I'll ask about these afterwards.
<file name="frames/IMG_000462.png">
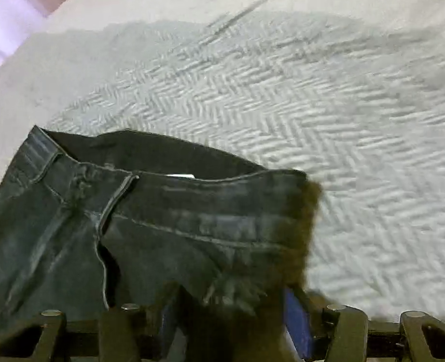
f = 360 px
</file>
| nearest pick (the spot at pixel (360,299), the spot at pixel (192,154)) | the spot at pixel (360,299) |
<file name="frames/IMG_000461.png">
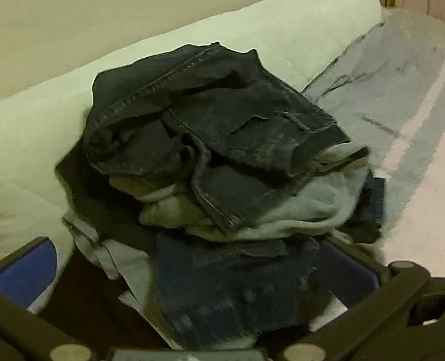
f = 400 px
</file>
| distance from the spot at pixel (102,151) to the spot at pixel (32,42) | 29 centimetres |
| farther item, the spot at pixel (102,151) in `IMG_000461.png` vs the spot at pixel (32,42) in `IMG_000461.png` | the spot at pixel (32,42) in `IMG_000461.png` |
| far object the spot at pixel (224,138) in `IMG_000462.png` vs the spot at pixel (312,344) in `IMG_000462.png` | the spot at pixel (224,138) in `IMG_000462.png` |
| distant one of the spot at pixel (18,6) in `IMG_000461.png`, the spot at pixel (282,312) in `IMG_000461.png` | the spot at pixel (18,6) in `IMG_000461.png` |
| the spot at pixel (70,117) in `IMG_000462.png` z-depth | 41 centimetres |
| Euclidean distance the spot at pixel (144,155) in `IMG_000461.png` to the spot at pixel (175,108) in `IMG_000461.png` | 8 centimetres |
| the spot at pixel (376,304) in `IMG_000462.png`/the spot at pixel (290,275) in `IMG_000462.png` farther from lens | the spot at pixel (290,275) in `IMG_000462.png` |
